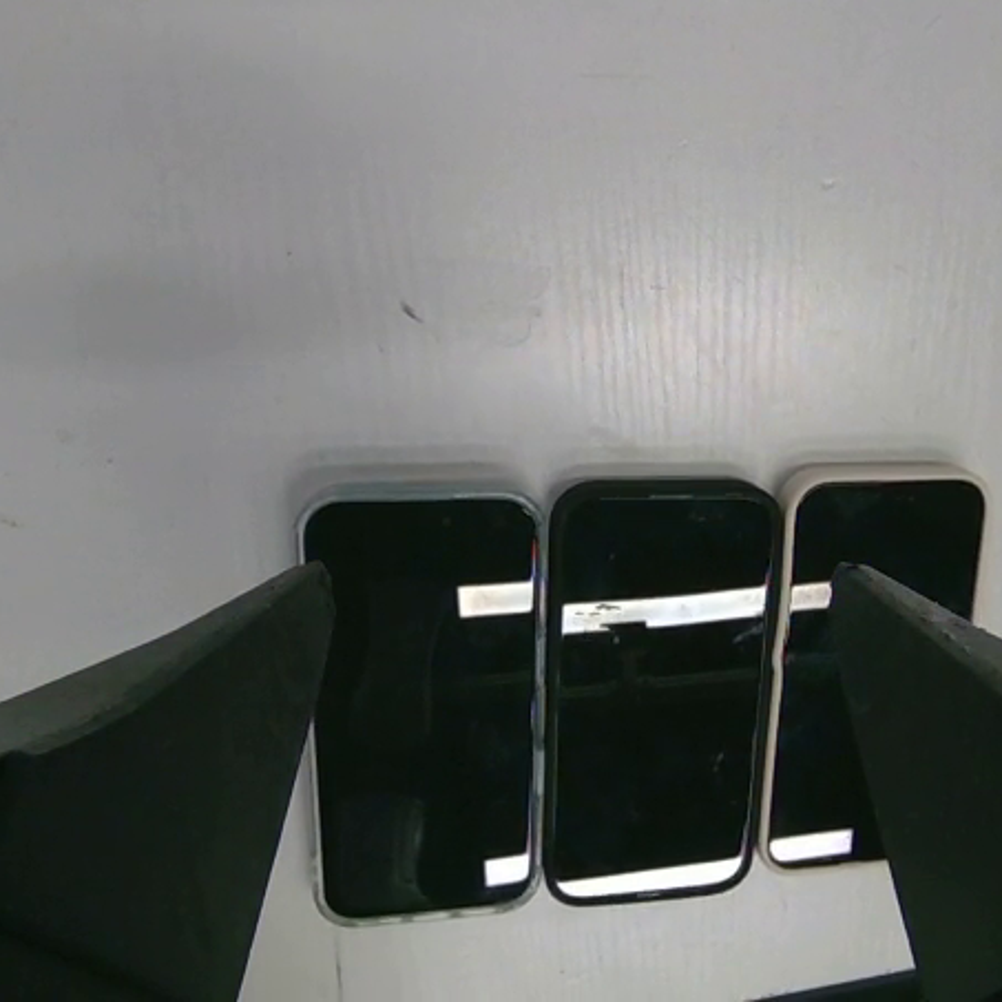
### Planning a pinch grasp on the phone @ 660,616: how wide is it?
Something like 7.4 centimeters.

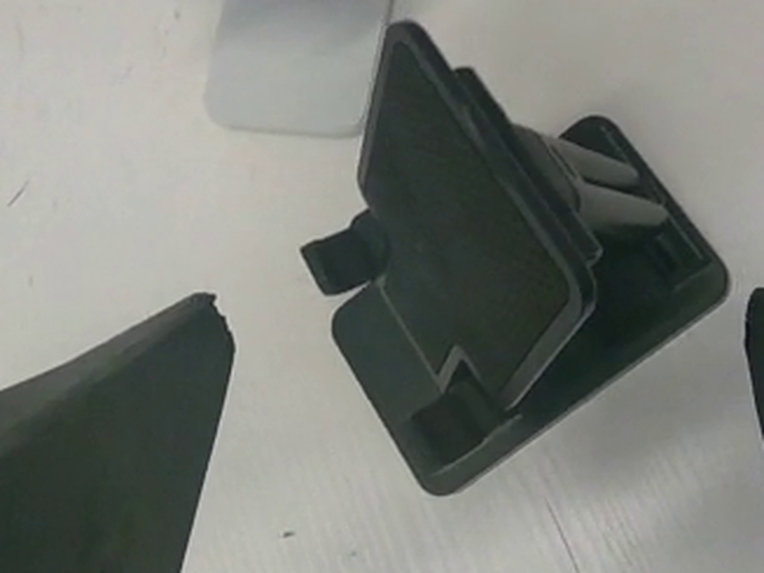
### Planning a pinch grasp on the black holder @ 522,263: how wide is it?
Something like 11.2 centimeters.

